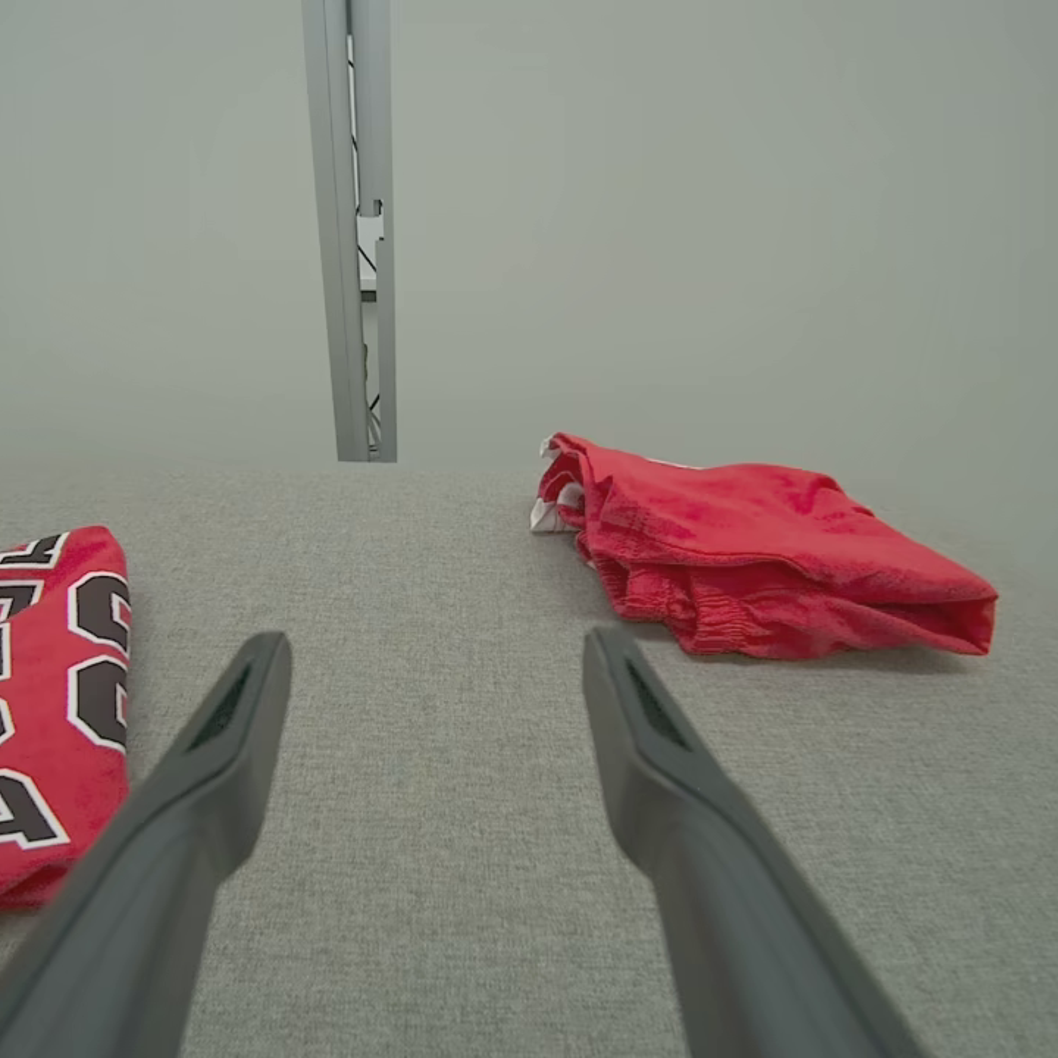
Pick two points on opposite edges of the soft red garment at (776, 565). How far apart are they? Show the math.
True size ≈ 16.5 cm
Opposite edges: (578, 536), (995, 598)
Apparent size = √((995 - 578)² + (598 - 536)²) = 422 px
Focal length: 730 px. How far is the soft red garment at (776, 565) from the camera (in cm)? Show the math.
Distance = focal length · true size / apparent size = 730 · 16.5 / 422 = 28.5 cm
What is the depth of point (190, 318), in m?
0.745
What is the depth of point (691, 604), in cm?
29.1
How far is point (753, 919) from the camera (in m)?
0.065
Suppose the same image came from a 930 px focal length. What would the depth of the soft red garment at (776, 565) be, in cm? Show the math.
Distance = focal length · true size / apparent size = 930 · 16.5 / 422 = 36.4 cm
